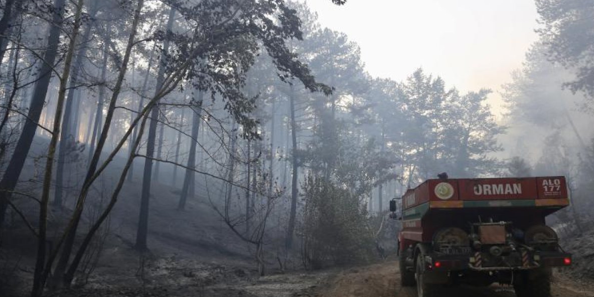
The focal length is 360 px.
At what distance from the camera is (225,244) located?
2297 centimetres

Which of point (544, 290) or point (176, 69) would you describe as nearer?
point (544, 290)

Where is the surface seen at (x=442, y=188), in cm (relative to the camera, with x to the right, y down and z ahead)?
(280, 78, 692)

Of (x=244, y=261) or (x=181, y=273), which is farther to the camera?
(x=244, y=261)

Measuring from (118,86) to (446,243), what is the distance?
24.8ft

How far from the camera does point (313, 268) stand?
55.1 feet

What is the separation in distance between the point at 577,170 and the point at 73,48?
5127cm

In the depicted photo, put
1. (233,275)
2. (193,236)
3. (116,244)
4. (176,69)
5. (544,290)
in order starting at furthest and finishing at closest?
(193,236) > (116,244) > (233,275) > (176,69) > (544,290)

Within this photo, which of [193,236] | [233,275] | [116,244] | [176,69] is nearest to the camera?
[176,69]

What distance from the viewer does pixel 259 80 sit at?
3231cm

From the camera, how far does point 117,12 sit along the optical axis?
76.4ft

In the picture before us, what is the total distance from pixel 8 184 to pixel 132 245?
9.82 metres

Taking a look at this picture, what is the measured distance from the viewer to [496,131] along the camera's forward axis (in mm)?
52486

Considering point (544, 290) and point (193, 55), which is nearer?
point (544, 290)

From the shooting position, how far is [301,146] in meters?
65.4

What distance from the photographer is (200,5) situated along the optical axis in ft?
30.6

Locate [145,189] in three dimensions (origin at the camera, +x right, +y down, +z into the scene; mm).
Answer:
(-8042, 2194, 19325)

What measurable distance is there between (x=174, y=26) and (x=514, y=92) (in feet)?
199

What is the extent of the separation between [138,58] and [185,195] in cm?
1225

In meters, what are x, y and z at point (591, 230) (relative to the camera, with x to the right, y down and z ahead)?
(11.80, 3.29, 14.26)

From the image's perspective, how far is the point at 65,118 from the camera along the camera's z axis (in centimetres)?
2258

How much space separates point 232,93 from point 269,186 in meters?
5.49

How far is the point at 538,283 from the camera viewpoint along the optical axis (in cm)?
679
